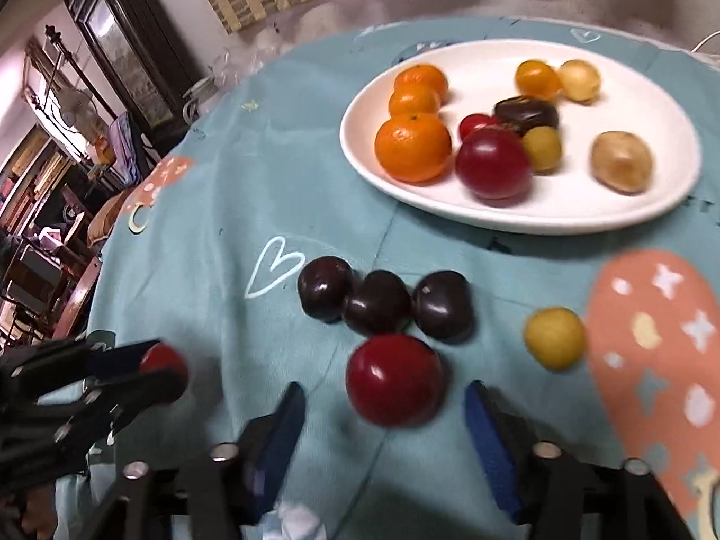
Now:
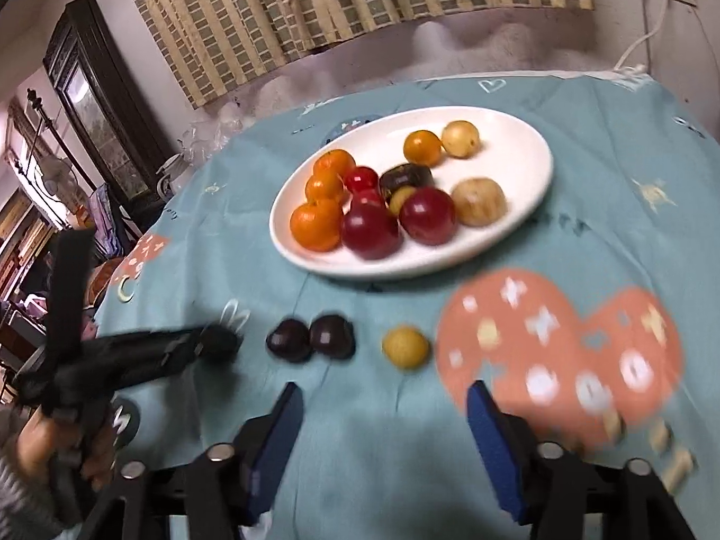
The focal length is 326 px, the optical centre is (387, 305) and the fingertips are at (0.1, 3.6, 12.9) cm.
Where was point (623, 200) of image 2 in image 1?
out of view
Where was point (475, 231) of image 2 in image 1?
[621, 195]
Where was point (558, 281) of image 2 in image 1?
[709, 280]
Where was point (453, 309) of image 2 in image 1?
[603, 291]
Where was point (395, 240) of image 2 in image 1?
[527, 184]
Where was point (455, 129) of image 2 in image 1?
[577, 69]
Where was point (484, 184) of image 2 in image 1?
[635, 141]
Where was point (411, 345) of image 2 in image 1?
[568, 333]
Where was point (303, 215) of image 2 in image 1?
[399, 129]
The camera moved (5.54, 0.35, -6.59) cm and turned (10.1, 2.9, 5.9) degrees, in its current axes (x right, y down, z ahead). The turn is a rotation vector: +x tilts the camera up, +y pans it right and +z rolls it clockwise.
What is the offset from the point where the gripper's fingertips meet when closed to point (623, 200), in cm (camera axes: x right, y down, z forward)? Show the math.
Match in image 1: out of view, so can't triangulate
Depth: about 19.2 cm
Right of the camera: about 18.1 cm
Down from the camera: about -8.0 cm
From the fingertips = (right, down, depth) - fingertips = (18.1, -8.0, 19.2) - (0.1, 3.6, 12.9) = (18.0, -11.6, 6.3) cm
Is that point where the fingertips would close? no
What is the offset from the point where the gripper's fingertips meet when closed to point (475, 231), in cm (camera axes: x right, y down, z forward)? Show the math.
Match in image 1: (621, 195)
Lens distortion: too large to triangulate
Depth: about 22.3 cm
Right of the camera: about 6.3 cm
Down from the camera: about -5.3 cm
From the fingertips = (right, down, depth) - fingertips = (6.3, -5.3, 22.3) - (0.1, 3.6, 12.9) = (6.2, -8.9, 9.4) cm
Is that point where the fingertips would close? no
